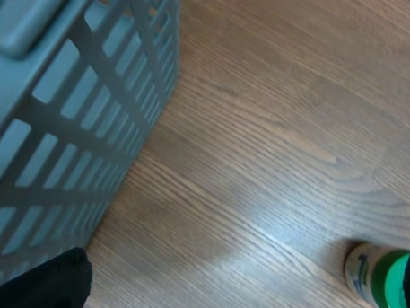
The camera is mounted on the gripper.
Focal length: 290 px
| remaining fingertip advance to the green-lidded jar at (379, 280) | 12 cm |
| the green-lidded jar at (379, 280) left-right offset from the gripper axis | Right by 13 cm |
